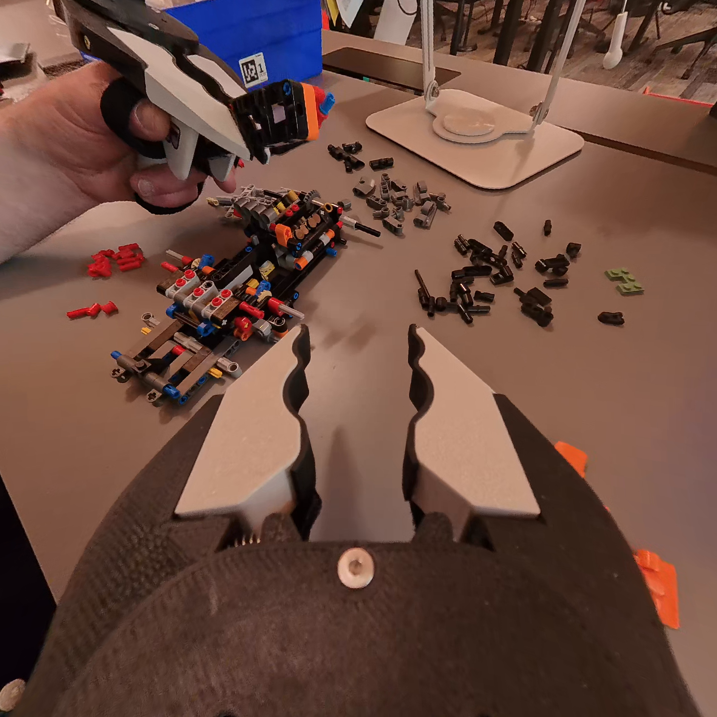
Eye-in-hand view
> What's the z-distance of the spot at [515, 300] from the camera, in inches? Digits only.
8.9
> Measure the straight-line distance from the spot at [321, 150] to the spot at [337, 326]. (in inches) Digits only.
10.5
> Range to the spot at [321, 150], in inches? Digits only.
14.2
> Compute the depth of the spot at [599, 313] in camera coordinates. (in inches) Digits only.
8.5
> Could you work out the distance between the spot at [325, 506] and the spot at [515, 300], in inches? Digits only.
7.6
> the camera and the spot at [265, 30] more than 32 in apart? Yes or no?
No.
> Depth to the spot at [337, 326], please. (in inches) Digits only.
8.7
